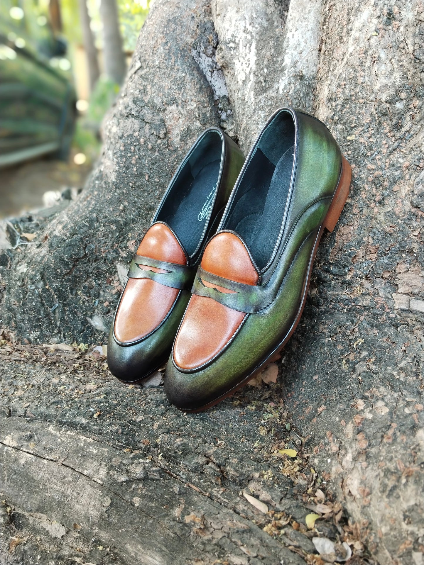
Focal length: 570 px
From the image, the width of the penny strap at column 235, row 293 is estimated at 21mm.
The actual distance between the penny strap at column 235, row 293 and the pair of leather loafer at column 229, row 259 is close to 28mm.
